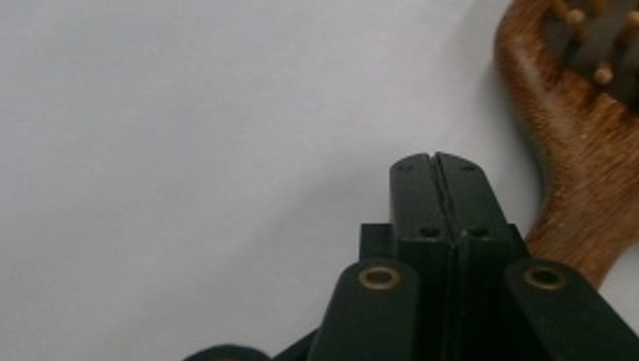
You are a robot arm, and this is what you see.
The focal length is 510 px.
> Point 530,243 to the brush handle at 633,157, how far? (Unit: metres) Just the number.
0.026
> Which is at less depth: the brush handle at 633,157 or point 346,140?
brush handle at 633,157
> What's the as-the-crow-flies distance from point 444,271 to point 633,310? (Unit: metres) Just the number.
0.060
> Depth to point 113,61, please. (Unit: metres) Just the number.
0.126
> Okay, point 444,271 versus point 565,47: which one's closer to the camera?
point 444,271
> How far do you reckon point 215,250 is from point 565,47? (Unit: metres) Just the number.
0.083
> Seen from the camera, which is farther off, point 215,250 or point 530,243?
point 215,250
